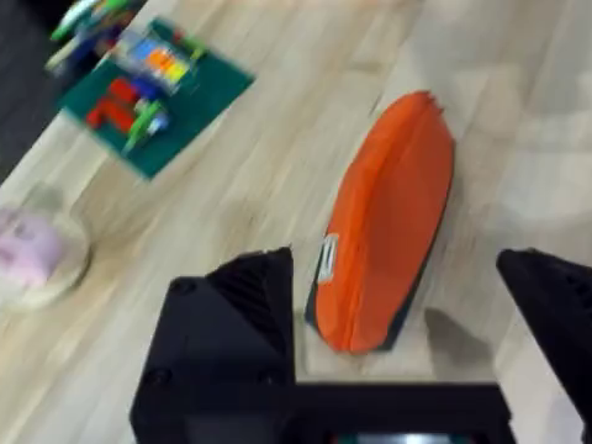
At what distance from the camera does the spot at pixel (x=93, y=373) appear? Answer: Close to 38.1cm.
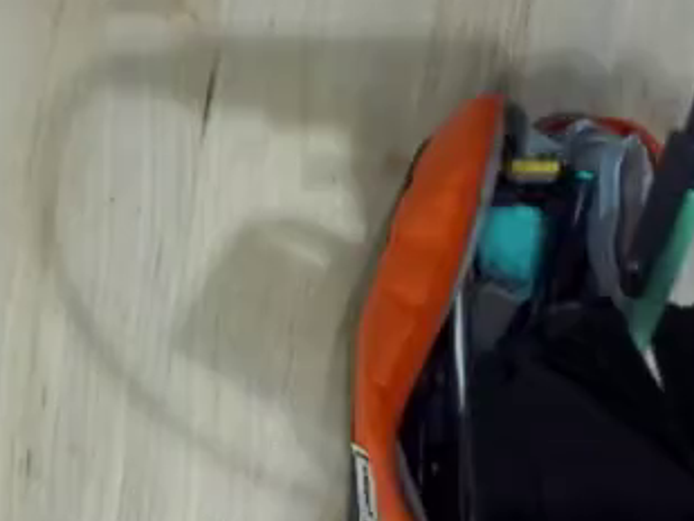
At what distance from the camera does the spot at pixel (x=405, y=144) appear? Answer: Close to 36.6cm.
